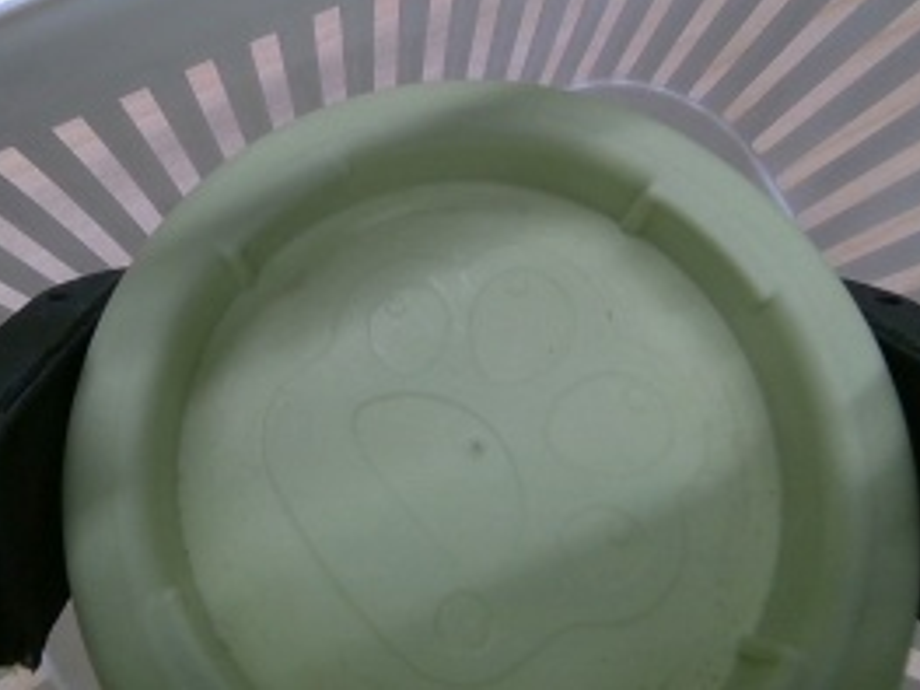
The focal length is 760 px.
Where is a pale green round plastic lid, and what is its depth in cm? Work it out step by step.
Pixel: (487, 439)
Edges: (82, 387), (890, 387)
Size in pixels = 890 - 82 = 808 px
True size ≈ 7.4 cm
Depth = focal length × true size / size in pixels = 760 × 7.4 / 808 = 7.0 cm
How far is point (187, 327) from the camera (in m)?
0.072
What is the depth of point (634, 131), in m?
0.076
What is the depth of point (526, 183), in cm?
7.9
